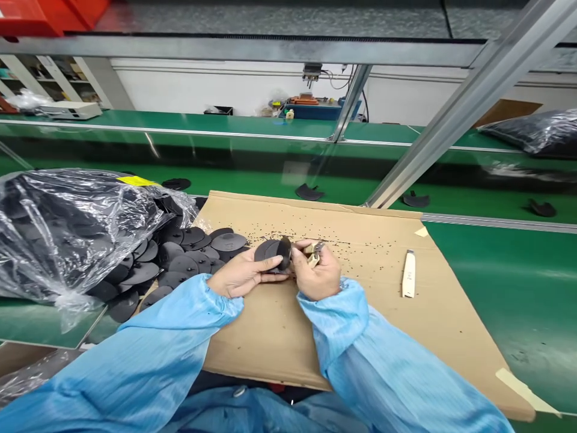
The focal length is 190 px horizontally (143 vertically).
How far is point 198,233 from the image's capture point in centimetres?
38.6

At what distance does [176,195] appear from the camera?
409mm

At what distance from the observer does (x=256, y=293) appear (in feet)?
1.086

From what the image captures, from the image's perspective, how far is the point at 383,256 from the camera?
44.1 cm

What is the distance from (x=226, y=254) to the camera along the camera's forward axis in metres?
0.378

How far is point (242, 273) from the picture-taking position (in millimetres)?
276

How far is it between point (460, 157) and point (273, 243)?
2.716m

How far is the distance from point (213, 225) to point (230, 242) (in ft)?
0.264

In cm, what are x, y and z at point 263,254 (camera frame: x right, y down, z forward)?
(-4.6, 9.0, 33.2)

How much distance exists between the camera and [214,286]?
0.260m

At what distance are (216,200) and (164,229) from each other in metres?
0.159

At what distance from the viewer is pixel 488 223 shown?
20.38 inches

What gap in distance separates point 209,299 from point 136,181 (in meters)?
0.377

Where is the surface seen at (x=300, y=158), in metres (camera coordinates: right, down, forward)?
(0.090, -0.625, 1.559)

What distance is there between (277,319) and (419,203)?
22.42 inches

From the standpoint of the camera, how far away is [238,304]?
278mm

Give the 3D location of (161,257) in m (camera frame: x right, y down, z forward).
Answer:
(-0.247, 0.105, 0.334)
